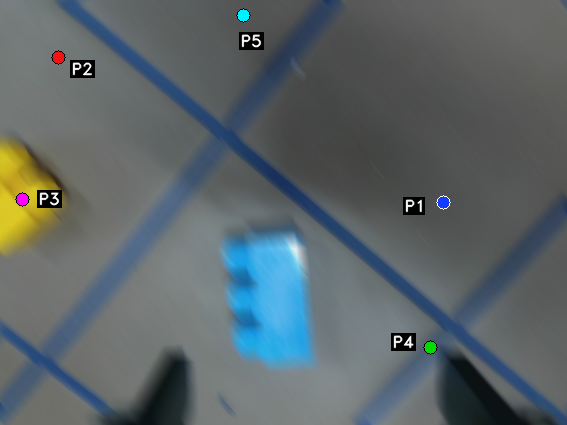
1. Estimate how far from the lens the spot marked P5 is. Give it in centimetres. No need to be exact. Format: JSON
{"answer_cm": 30}
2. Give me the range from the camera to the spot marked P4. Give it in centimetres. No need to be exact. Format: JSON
{"answer_cm": 33}
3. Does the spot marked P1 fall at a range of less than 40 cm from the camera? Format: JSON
{"answer": true}
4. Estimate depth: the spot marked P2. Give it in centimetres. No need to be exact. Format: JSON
{"answer_cm": 30}
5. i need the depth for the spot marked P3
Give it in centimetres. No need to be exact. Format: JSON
{"answer_cm": 29}
